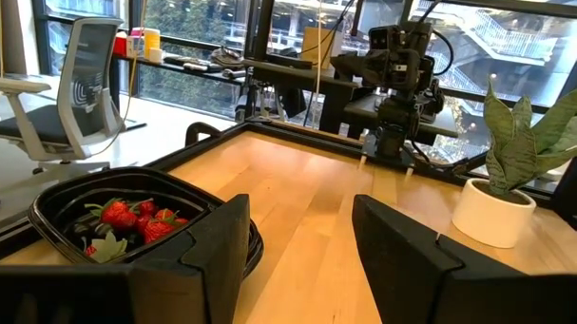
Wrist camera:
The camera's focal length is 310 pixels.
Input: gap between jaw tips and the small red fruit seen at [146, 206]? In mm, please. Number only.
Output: 310
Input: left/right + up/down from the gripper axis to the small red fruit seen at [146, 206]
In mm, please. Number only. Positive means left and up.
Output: 166, -127
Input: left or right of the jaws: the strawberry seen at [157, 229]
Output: left
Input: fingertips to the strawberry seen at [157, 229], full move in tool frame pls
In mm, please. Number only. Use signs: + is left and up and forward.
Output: 139, -132, 188
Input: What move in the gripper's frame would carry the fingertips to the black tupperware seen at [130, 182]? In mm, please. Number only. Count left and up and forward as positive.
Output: 195, -109, 257
